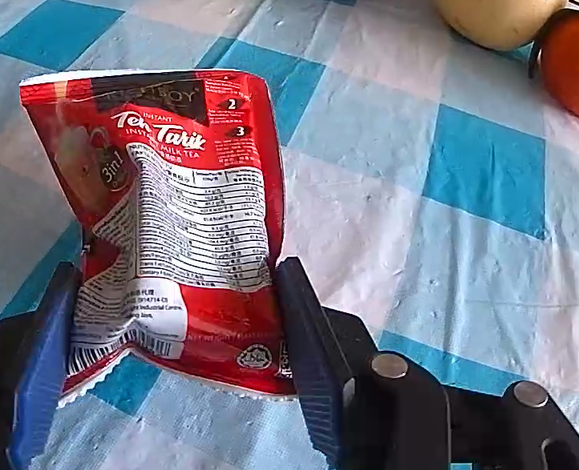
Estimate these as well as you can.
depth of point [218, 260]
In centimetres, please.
11.4 cm.

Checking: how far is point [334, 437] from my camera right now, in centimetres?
7.8 cm.

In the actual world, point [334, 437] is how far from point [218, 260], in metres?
0.052 m.

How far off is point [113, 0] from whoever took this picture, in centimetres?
23.5 cm.

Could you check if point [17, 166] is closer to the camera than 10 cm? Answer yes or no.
No.

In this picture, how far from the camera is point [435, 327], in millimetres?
155 mm.

